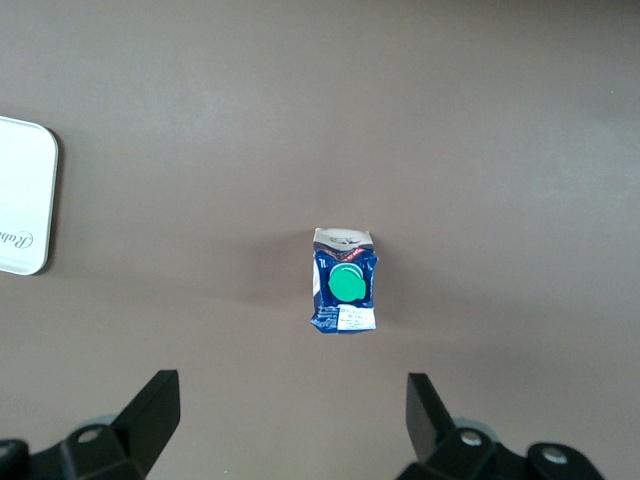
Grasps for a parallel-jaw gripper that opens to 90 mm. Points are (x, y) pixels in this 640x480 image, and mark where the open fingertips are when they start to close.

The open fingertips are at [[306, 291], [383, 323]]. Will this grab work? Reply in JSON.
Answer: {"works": true}

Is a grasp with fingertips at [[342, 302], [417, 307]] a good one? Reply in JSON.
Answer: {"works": false, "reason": "finger_hits_object"}

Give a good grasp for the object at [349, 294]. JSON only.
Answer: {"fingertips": [[308, 286], [383, 290]]}

